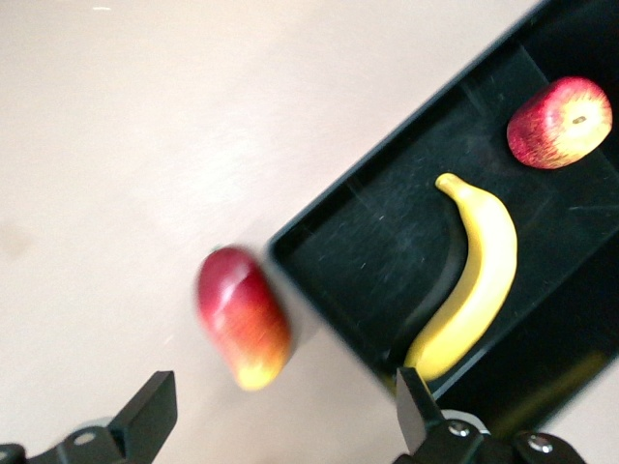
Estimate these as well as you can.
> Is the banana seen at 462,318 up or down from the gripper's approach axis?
down
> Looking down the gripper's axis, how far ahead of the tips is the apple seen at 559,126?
5.9 in
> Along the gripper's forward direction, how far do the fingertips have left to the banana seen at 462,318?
5.9 in
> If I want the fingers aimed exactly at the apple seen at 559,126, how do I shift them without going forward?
right by 8.3 in / up by 5.5 in
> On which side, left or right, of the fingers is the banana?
right
